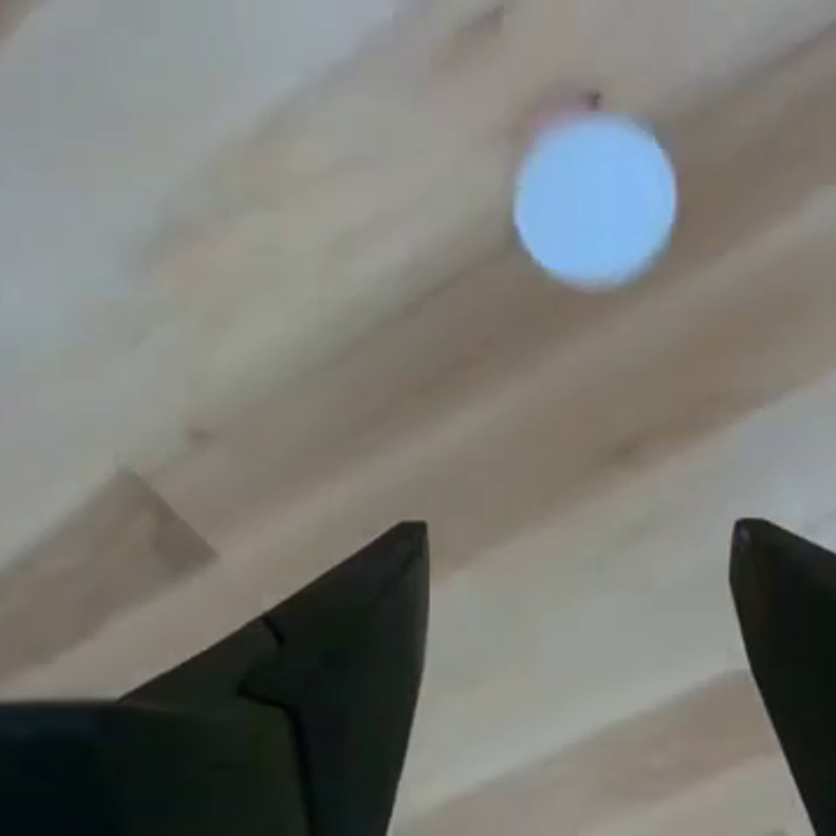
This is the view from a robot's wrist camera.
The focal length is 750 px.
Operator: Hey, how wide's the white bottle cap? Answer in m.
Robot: 0.027 meters
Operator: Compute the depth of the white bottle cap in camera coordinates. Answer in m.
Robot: 0.127 meters
